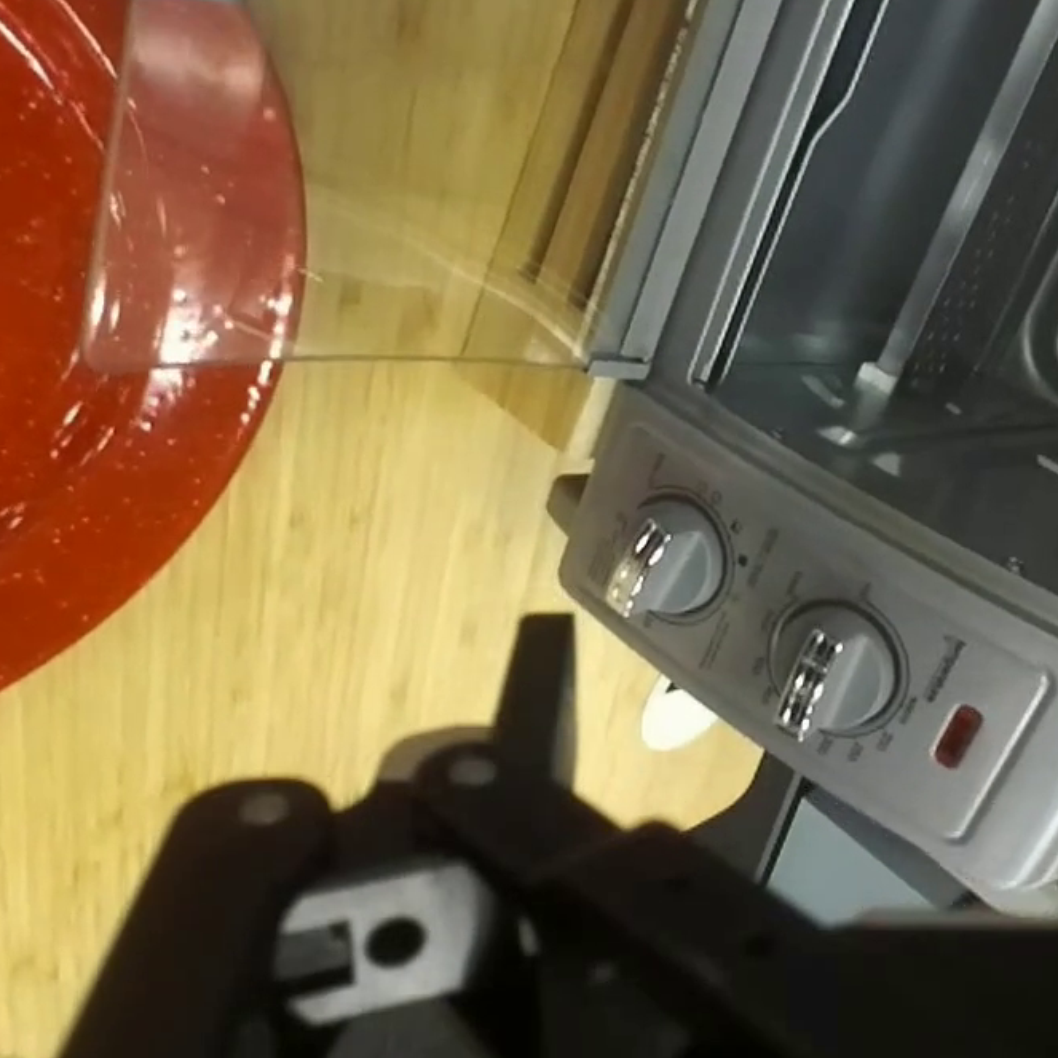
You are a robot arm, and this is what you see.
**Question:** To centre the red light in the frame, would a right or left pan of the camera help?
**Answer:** right

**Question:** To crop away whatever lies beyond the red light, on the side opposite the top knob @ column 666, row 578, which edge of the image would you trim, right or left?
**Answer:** right

